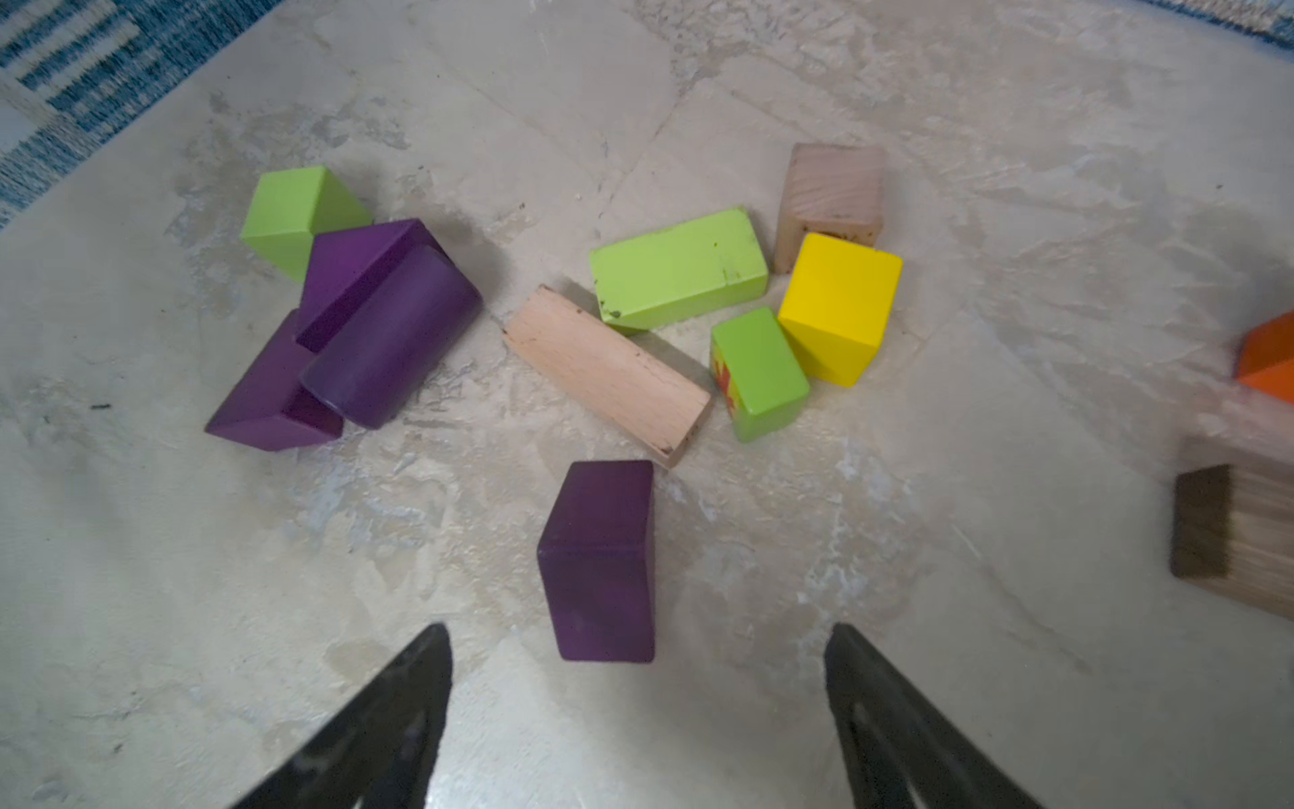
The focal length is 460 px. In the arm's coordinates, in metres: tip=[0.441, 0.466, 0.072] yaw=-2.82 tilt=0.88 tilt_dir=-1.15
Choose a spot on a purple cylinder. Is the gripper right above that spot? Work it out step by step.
Purple cylinder: at (397, 335)
Spot straight below the gripper: (658, 648)
Error right in the image ~ -0.086 m
Error up in the image ~ 0.089 m
Image right, in the arm's axes = (cos(yaw), sin(yaw)) = (cos(-2.82), sin(-2.82)) = (-0.949, -0.316)
Image up, in the arm's axes = (-sin(yaw), cos(yaw)) = (0.316, -0.949)
Move = error right * image right + error up * image up = -0.086 * (-0.949, -0.316) + 0.089 * (0.316, -0.949) = (0.110, -0.057) m
Goal = tip + move = (0.441, 0.466) + (0.110, -0.057) = (0.551, 0.409) m
Distance to move = sqrt(0.110**2 + (-0.057)**2) = 0.124 m
Lined up (within 0.02 m)? 0.124 >= 0.02, so no
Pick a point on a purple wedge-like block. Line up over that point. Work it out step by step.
Purple wedge-like block: at (595, 543)
Spot straight below the gripper: (658, 648)
Error right in the image ~ -0.014 m
Error up in the image ~ 0.025 m
Image right, in the arm's axes = (cos(yaw), sin(yaw)) = (cos(-2.82), sin(-2.82)) = (-0.949, -0.316)
Image up, in the arm's axes = (-sin(yaw), cos(yaw)) = (0.316, -0.949)
Move = error right * image right + error up * image up = -0.014 * (-0.949, -0.316) + 0.025 * (0.316, -0.949) = (0.021, -0.019) m
Goal = tip + move = (0.441, 0.466) + (0.021, -0.019) = (0.462, 0.447) m
Distance to move = sqrt(0.021**2 + (-0.019)**2) = 0.028 m
Lined up to begin with (within 0.02 m)? 0.028 >= 0.02, so no
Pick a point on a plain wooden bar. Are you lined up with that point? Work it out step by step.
Plain wooden bar: at (613, 377)
Spot straight below the gripper: (658, 648)
Error right in the image ~ -0.013 m
Error up in the image ~ 0.076 m
Image right, in the arm's axes = (cos(yaw), sin(yaw)) = (cos(-2.82), sin(-2.82)) = (-0.949, -0.316)
Image up, in the arm's axes = (-sin(yaw), cos(yaw)) = (0.316, -0.949)
Move = error right * image right + error up * image up = -0.013 * (-0.949, -0.316) + 0.076 * (0.316, -0.949) = (0.036, -0.068) m
Goal = tip + move = (0.441, 0.466) + (0.036, -0.068) = (0.477, 0.398) m
Distance to move = sqrt(0.036**2 + (-0.068)**2) = 0.077 m
Lined up (within 0.02 m)? 0.077 >= 0.02, so no
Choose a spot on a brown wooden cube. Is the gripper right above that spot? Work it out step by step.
Brown wooden cube: at (833, 175)
Spot straight below the gripper: (658, 648)
Error right in the image ~ 0.061 m
Error up in the image ~ 0.132 m
Image right, in the arm's axes = (cos(yaw), sin(yaw)) = (cos(-2.82), sin(-2.82)) = (-0.949, -0.316)
Image up, in the arm's axes = (-sin(yaw), cos(yaw)) = (0.316, -0.949)
Move = error right * image right + error up * image up = 0.061 * (-0.949, -0.316) + 0.132 * (0.316, -0.949) = (-0.016, -0.145) m
Goal = tip + move = (0.441, 0.466) + (-0.016, -0.145) = (0.425, 0.321) m
Distance to move = sqrt((-0.016)**2 + (-0.145)**2) = 0.146 m
Lined up (within 0.02 m)? 0.146 >= 0.02, so no
